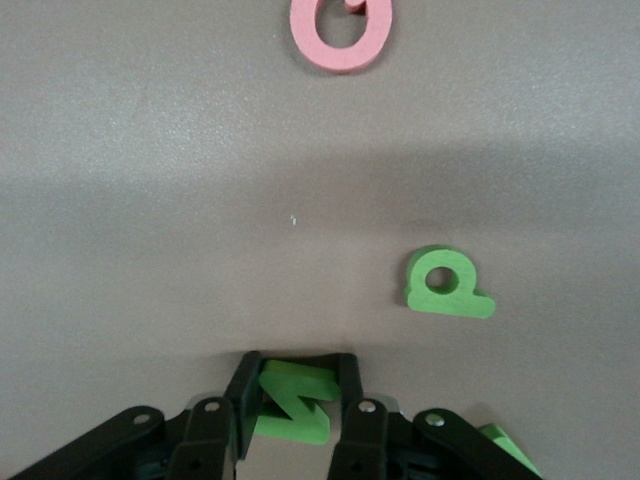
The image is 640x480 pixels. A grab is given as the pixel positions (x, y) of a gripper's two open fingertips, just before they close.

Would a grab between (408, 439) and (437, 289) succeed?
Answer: No

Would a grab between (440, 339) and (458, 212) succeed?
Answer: Yes

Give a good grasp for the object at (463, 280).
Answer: [[440, 335], [457, 217]]

